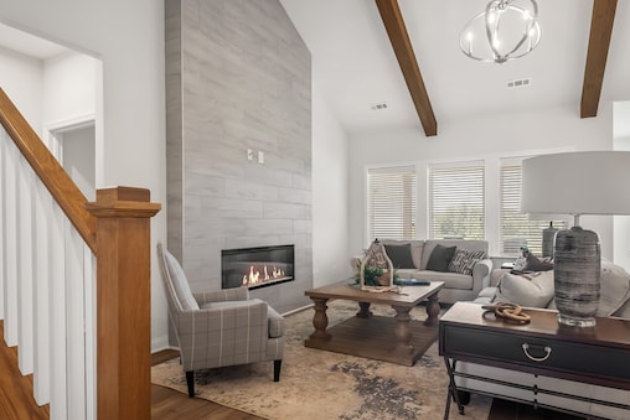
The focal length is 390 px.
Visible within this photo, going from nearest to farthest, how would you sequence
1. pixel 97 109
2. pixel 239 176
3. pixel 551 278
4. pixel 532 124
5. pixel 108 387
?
pixel 108 387, pixel 551 278, pixel 97 109, pixel 239 176, pixel 532 124

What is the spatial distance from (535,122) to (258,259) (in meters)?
4.40

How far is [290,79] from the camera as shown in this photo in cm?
517

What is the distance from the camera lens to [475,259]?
204 inches

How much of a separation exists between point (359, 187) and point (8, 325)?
595cm

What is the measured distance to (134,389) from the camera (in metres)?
1.06

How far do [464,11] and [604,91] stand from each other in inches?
88.4

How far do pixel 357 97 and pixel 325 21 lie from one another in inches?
51.2

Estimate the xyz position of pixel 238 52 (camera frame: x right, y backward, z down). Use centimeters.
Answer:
(-80, -429, -167)

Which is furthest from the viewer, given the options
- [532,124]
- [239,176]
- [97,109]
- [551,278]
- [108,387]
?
[532,124]

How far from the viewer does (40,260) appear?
1.18 m

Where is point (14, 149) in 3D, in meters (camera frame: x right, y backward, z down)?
(-0.92, -1.27, -0.19)

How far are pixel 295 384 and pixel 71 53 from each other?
4178mm

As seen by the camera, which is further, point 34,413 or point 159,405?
point 159,405

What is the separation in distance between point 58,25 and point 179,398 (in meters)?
2.80

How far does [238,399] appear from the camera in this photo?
2.53m

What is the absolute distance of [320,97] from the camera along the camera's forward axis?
6115 millimetres

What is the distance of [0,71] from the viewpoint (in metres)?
4.33

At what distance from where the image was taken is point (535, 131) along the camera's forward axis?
5.57m

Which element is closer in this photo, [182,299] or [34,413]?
[34,413]

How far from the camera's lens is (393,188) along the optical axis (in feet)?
21.9

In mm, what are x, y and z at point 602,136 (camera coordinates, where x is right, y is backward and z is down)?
(3883, -5131, -987)
